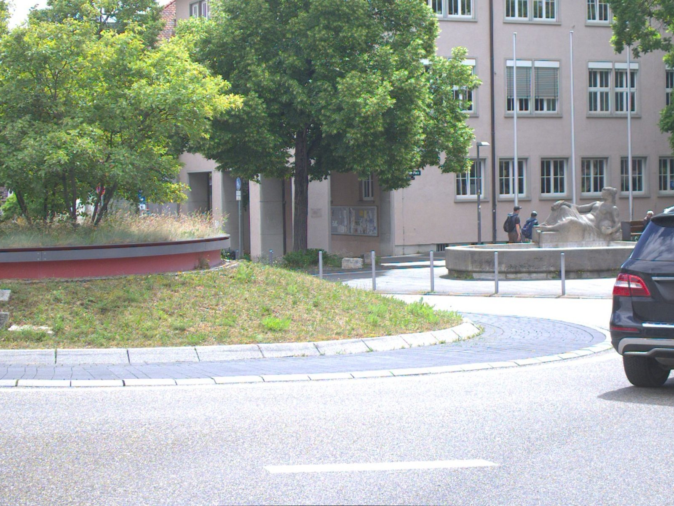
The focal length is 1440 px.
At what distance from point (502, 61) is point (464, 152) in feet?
35.2

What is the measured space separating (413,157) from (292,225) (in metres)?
14.7

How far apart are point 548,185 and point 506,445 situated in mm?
47019

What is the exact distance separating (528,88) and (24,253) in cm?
3574

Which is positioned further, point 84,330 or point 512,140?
point 512,140

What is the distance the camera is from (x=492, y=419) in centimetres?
1158

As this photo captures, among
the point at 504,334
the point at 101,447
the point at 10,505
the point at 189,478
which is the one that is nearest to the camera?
the point at 10,505

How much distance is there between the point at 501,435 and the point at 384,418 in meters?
1.15

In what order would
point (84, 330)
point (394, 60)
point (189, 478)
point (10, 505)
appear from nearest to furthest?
point (10, 505), point (189, 478), point (84, 330), point (394, 60)

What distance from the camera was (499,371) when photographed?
51.9 feet

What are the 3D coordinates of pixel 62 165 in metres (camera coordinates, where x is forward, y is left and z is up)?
(17.67, 3.36, 1.06)

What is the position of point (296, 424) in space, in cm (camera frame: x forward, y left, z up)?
(1114, 31, -132)

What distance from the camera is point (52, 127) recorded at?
18.6 metres

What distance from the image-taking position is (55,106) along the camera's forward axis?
1925 centimetres

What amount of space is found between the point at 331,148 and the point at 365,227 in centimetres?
1257

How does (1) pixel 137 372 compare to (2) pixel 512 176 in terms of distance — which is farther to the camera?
(2) pixel 512 176

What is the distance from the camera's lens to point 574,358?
56.9ft

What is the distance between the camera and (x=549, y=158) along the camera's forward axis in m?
56.5

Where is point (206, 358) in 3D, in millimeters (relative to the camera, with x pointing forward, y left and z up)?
(16063, 1457, -1167)

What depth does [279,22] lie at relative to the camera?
4271cm

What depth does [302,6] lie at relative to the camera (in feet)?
142

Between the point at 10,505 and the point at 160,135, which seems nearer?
the point at 10,505

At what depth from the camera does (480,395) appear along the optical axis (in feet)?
44.3
